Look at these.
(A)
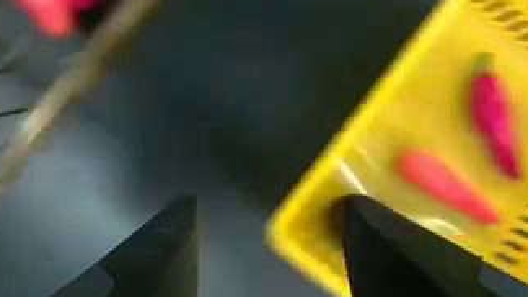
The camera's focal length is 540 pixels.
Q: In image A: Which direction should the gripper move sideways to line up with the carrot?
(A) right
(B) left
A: A
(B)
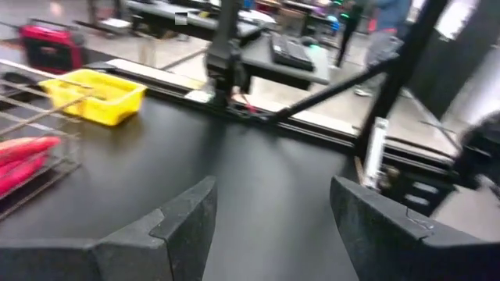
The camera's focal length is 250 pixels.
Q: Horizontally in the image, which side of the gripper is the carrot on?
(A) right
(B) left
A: B
